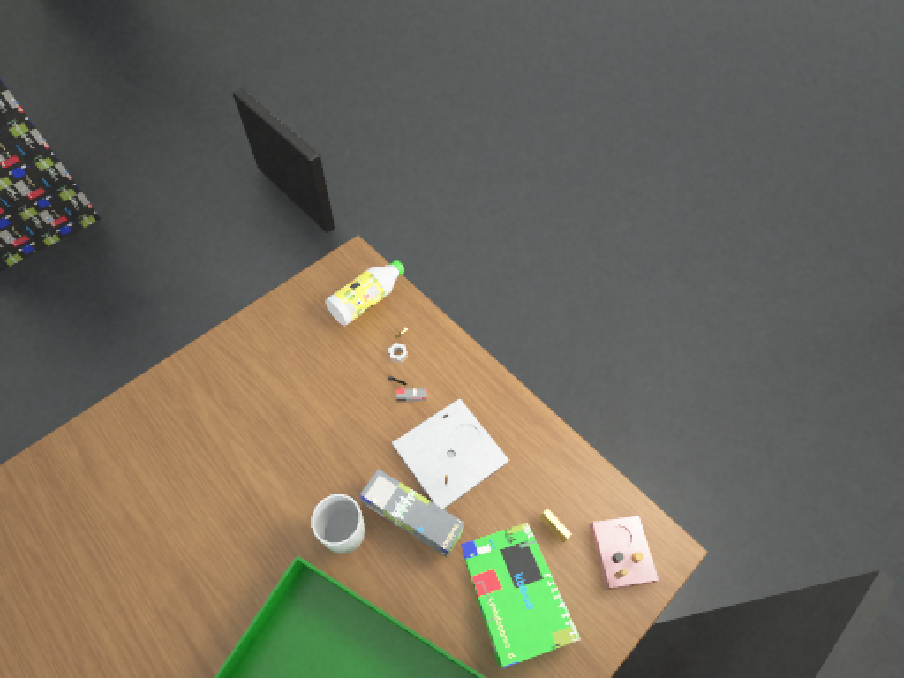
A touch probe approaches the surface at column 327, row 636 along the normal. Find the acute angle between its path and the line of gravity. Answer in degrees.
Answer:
0 deg
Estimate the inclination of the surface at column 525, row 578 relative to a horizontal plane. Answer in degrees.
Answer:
17 deg
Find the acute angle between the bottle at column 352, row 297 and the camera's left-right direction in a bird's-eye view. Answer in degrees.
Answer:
45 deg
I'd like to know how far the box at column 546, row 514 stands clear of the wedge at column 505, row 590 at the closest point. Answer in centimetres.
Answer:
2.2 cm
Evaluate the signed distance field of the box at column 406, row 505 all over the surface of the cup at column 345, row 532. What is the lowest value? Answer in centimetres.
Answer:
1.7 cm
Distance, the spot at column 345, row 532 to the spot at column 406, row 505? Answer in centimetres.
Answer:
11.8 cm
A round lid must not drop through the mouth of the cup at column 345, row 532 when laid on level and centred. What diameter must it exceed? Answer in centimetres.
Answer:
6.8 cm
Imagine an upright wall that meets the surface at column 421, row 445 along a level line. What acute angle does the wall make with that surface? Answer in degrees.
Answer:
90 deg
